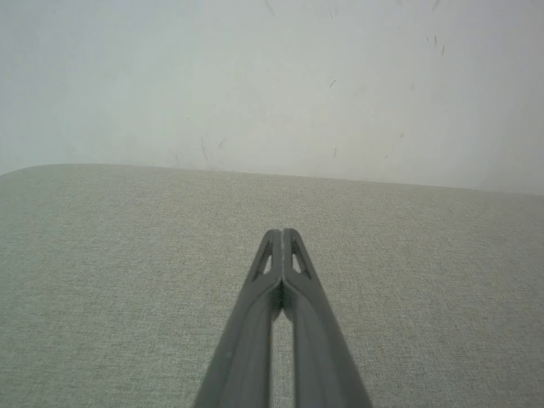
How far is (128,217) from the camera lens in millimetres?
310

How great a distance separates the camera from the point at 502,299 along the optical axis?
0.219 metres

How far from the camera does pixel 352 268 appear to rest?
0.249 meters

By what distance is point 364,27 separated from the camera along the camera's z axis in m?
0.439

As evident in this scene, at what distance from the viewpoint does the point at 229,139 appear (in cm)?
57.2

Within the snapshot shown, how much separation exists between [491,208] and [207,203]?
361 millimetres

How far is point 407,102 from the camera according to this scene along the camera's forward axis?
505 mm

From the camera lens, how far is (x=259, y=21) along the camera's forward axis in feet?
1.464

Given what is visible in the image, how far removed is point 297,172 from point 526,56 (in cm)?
47.1

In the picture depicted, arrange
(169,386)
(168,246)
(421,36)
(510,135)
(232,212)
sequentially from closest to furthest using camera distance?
(169,386) < (168,246) < (232,212) < (421,36) < (510,135)

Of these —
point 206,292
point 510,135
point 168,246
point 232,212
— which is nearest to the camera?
point 206,292

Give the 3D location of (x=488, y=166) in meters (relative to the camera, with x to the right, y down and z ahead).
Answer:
(0.471, -0.081, 0.568)

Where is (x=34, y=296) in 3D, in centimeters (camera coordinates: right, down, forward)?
(-17.9, 6.9, 21.7)

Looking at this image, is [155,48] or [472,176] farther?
[472,176]

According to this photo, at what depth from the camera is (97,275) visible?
0.235m

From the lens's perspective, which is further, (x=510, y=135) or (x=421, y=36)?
(x=510, y=135)

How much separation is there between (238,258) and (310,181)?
0.615ft

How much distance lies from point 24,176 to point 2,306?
0.272 metres

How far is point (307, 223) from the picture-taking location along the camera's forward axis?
0.308m

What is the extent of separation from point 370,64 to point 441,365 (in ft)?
1.521

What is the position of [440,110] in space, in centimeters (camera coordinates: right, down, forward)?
(32.3, -18.1, 50.8)

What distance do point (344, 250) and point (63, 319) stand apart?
23.0 cm

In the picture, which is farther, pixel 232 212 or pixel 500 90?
pixel 500 90
